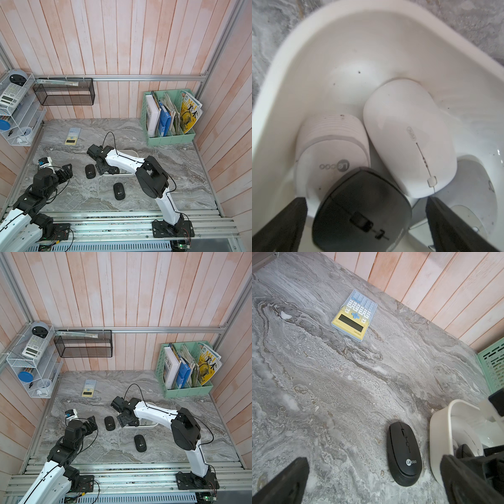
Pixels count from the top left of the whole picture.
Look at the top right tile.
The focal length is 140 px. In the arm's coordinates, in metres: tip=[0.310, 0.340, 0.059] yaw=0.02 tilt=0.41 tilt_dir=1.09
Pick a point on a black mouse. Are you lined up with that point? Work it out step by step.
Black mouse: at (362, 207)
Where the gripper would land: (368, 204)
Gap right in the image: about -0.006 m
Gap up in the image: about 0.003 m
Image right, in the arm's axes = (cos(yaw), sin(yaw)) = (cos(0.02), sin(0.02)) = (1.000, 0.020)
Image up, in the arm's axes = (-sin(yaw), cos(yaw)) = (-0.020, 1.000)
Move = gap right * image right + gap up * image up = -0.006 * (1.000, 0.020) + 0.003 * (-0.020, 1.000) = (-0.006, 0.003) m
Goal = tip + move = (0.310, 0.340) + (-0.006, 0.003) = (0.304, 0.343) m
Length of the move = sqrt((-0.006)^2 + 0.003^2) = 0.007 m
Lined up (within 0.02 m)? 0.007 < 0.02, so yes
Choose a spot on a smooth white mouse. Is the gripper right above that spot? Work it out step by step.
Smooth white mouse: at (409, 135)
Where the gripper would land: (368, 204)
Gap right in the image: about 0.037 m
Gap up in the image: about 0.040 m
Image right, in the arm's axes = (cos(yaw), sin(yaw)) = (cos(0.02), sin(0.02)) = (1.000, 0.020)
Image up, in the arm's axes = (-sin(yaw), cos(yaw)) = (-0.020, 1.000)
Move = gap right * image right + gap up * image up = 0.037 * (1.000, 0.020) + 0.040 * (-0.020, 1.000) = (0.036, 0.041) m
Goal = tip + move = (0.310, 0.340) + (0.036, 0.041) = (0.346, 0.381) m
Length of the move = sqrt(0.036^2 + 0.041^2) = 0.055 m
Lined up (within 0.02 m)? 0.055 >= 0.02, so no
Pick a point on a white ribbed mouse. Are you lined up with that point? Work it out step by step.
White ribbed mouse: at (331, 148)
Where the gripper would land: (368, 204)
Gap right in the image: about -0.024 m
Gap up in the image: about 0.035 m
Image right, in the arm's axes = (cos(yaw), sin(yaw)) = (cos(0.02), sin(0.02)) = (1.000, 0.020)
Image up, in the arm's axes = (-sin(yaw), cos(yaw)) = (-0.020, 1.000)
Move = gap right * image right + gap up * image up = -0.024 * (1.000, 0.020) + 0.035 * (-0.020, 1.000) = (-0.025, 0.035) m
Goal = tip + move = (0.310, 0.340) + (-0.025, 0.035) = (0.285, 0.375) m
Length of the move = sqrt((-0.025)^2 + 0.035^2) = 0.043 m
Lined up (within 0.02 m)? 0.043 >= 0.02, so no
